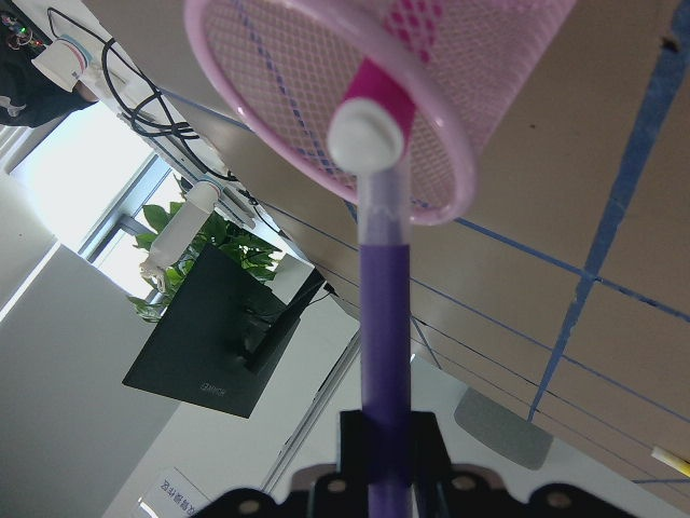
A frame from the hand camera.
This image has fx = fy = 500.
real distance the pink pen near x=380, y=84 to the purple pen near x=384, y=344 = 3 inches
the pink pen near x=380, y=84 depth estimate = 4 inches
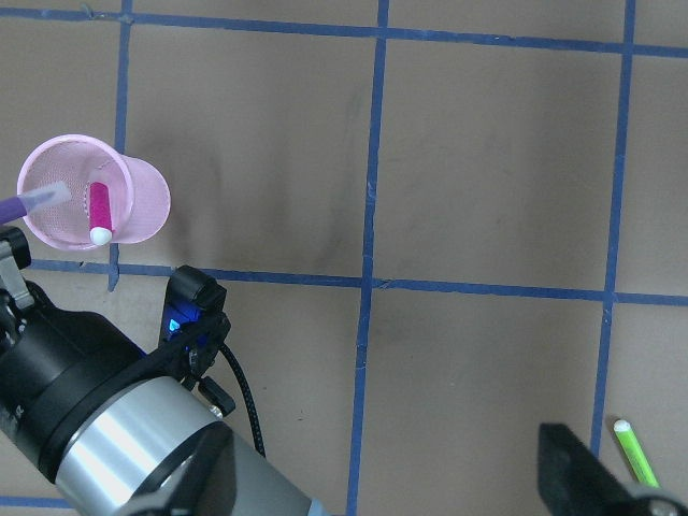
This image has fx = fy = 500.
real distance point x=277, y=371 to the pink pen near x=99, y=210 = 9 inches
the cup near x=139, y=203 depth estimate = 16 inches
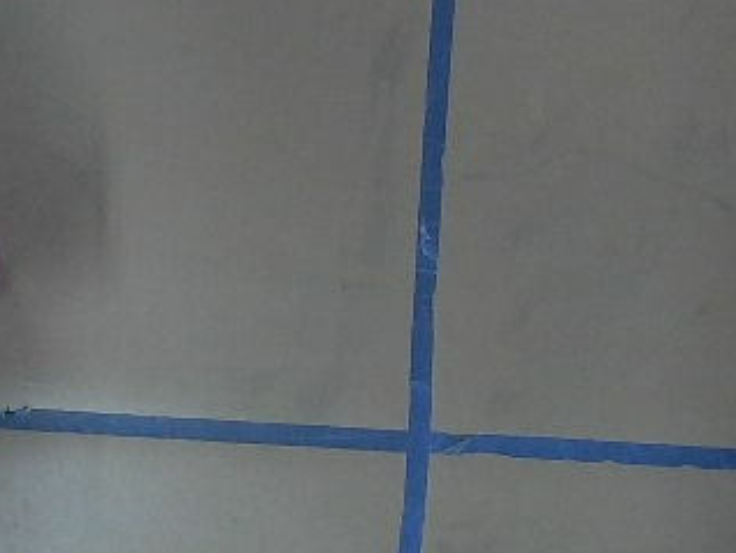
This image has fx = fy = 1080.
real distance point x=128, y=247 to point x=451, y=352 = 6 inches
point x=667, y=131 depth estimate = 19 inches
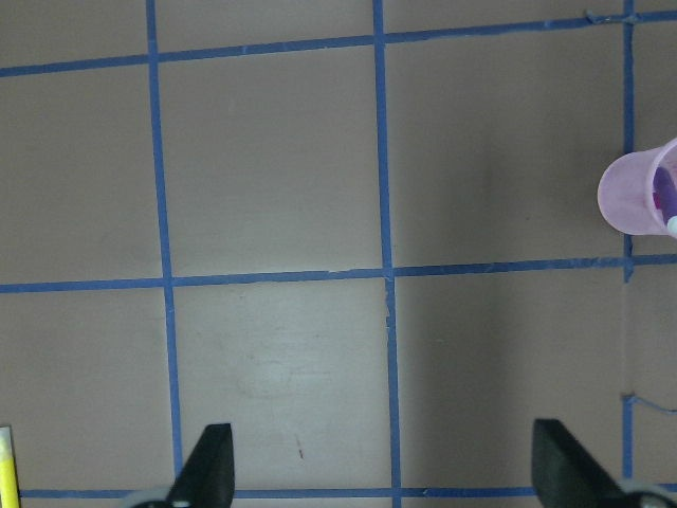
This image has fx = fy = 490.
real distance point x=660, y=126 to the cup near x=629, y=201 = 5 inches
the cup near x=629, y=201 depth estimate = 17 inches
